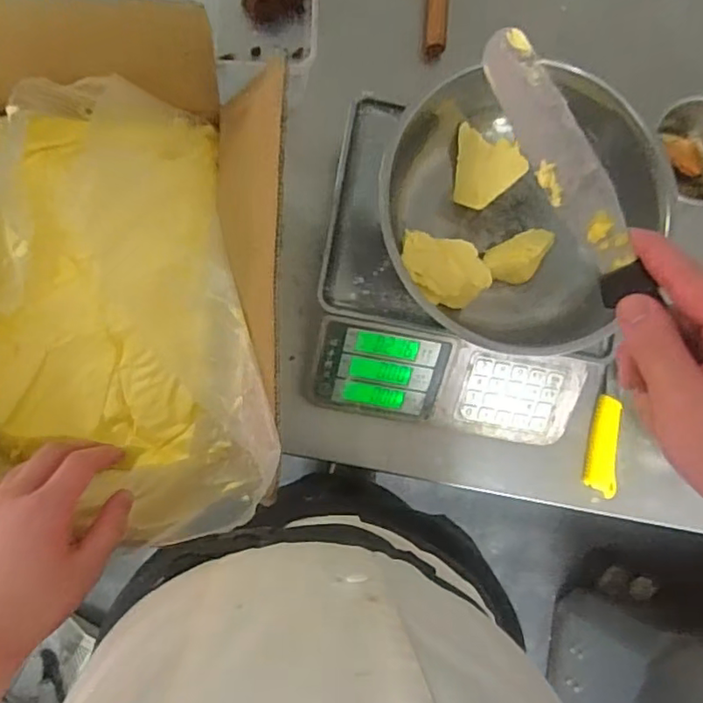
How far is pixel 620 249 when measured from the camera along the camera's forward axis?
35.7 centimetres

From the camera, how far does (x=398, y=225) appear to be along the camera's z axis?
0.64 m

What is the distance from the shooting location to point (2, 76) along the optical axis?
1.775 feet

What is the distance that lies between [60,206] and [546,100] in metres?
0.45

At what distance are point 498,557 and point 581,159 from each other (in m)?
1.53

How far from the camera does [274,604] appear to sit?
300 millimetres

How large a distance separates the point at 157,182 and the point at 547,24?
22.81 inches

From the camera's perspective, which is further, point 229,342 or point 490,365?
point 490,365

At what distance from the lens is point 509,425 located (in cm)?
72.6

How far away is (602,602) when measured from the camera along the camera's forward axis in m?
1.52

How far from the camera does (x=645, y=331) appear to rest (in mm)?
336

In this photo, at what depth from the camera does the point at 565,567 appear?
5.248 ft

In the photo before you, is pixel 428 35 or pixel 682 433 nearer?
pixel 682 433

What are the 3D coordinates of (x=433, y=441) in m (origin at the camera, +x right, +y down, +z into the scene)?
(0.102, 0.120, 0.754)

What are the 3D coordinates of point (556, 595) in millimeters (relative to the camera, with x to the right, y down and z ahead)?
(566, 693, 1625)

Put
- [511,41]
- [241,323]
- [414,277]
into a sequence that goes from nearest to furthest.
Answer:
[511,41] < [241,323] < [414,277]

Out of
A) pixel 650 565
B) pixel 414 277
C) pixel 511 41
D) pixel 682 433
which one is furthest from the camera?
pixel 650 565

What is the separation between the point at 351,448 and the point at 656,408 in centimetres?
48.9

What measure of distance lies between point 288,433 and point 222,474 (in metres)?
0.25

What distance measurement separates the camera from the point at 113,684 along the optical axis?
26.3cm

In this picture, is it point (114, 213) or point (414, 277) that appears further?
point (414, 277)

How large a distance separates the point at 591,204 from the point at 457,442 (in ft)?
1.47

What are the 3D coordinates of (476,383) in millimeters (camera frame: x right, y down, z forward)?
(146, 43, 704)
